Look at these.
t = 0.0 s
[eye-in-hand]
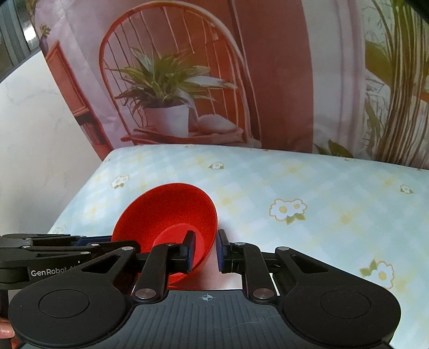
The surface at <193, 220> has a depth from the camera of 20.1cm.
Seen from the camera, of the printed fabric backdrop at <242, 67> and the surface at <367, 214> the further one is the printed fabric backdrop at <242, 67>.
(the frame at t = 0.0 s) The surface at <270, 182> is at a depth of 27.0cm.
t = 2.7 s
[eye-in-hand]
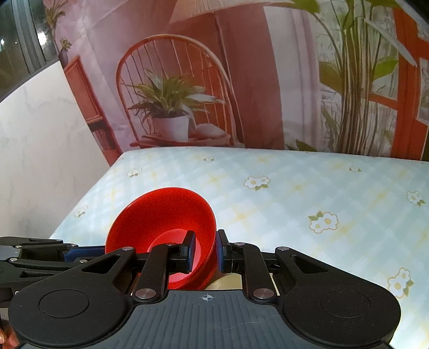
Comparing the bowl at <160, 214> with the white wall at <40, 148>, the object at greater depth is the white wall.
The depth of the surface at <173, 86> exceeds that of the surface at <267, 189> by 16.9cm.
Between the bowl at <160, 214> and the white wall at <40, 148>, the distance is 102.5cm.
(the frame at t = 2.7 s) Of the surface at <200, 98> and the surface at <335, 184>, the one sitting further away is the surface at <200, 98>.
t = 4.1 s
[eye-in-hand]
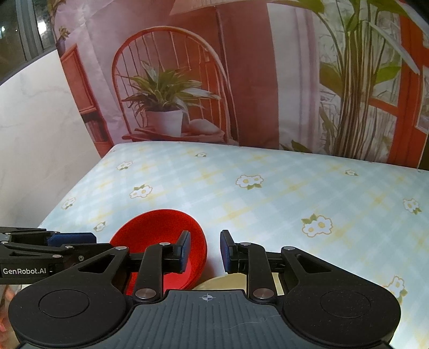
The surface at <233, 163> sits 38.9cm from the camera.
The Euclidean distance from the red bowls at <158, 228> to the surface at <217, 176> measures 19.6cm.
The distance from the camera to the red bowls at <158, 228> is 19.2cm.
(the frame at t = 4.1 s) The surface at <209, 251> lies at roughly 25.0cm from the camera.
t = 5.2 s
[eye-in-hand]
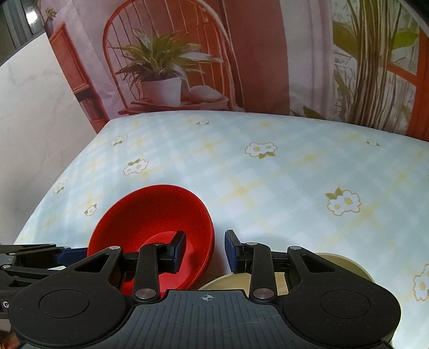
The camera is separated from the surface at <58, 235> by 26.1cm.
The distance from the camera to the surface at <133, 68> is 47.7cm.
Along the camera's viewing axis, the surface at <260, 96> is 40.9cm out.
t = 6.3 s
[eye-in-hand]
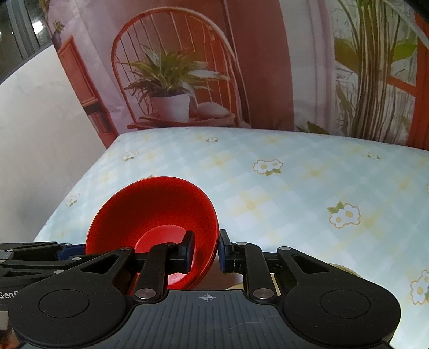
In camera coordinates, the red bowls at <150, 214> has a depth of 18.4cm.
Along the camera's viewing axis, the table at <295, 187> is 25.6cm out.
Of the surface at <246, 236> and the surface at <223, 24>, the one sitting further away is the surface at <223, 24>.
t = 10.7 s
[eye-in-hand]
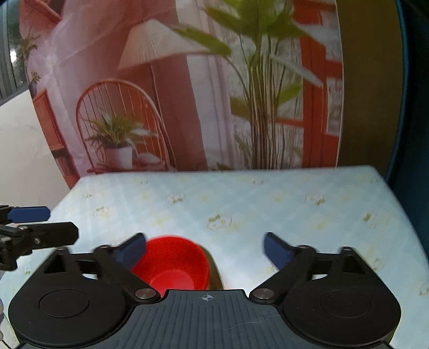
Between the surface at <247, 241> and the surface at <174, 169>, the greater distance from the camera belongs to the surface at <174, 169>.
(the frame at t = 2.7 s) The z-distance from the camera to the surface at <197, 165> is 43.7cm.
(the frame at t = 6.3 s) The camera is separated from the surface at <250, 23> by 28.4cm.
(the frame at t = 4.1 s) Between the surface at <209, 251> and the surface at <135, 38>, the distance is 55.7cm.
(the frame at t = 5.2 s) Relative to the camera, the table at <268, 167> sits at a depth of 25.5cm.
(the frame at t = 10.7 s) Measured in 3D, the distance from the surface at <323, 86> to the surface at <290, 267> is 48.1cm.
